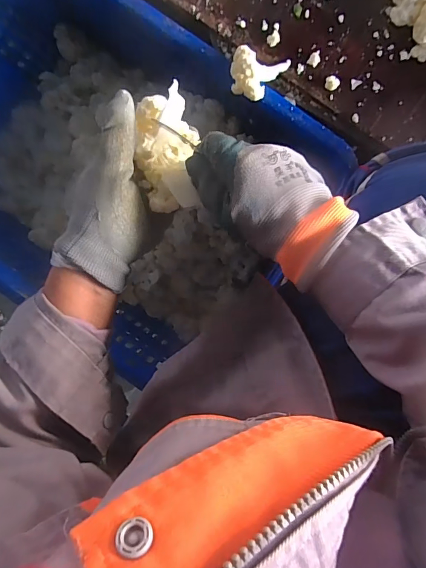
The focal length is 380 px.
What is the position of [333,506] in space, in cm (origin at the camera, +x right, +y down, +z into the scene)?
(4.5, 8.3, 14.1)

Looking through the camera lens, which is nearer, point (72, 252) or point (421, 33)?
point (72, 252)

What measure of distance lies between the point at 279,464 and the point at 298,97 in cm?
37.3

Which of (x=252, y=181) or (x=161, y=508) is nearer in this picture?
(x=161, y=508)

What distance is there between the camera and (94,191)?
0.29m

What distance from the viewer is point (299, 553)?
0.424ft

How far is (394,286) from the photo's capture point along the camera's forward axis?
0.25 metres

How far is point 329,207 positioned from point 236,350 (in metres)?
0.14

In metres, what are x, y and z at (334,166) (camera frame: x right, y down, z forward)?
(0.131, -0.125, 0.404)

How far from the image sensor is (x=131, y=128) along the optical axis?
29.5 centimetres

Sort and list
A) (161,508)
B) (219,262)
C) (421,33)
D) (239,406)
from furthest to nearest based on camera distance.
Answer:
1. (219,262)
2. (421,33)
3. (239,406)
4. (161,508)

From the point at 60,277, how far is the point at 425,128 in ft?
1.24

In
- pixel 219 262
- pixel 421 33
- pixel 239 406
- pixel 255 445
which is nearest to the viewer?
pixel 255 445

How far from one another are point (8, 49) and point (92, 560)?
656 millimetres

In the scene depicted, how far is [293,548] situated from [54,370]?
0.739 feet

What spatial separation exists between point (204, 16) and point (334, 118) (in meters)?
0.17

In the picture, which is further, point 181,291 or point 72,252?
point 181,291

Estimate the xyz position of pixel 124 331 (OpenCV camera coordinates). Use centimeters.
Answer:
(-12.8, 6.8, 54.4)

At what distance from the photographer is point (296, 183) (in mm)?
281

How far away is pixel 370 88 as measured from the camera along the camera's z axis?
0.38 meters

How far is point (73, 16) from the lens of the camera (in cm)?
58.4

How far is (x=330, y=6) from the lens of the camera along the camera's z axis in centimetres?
37.4

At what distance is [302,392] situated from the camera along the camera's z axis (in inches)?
11.39
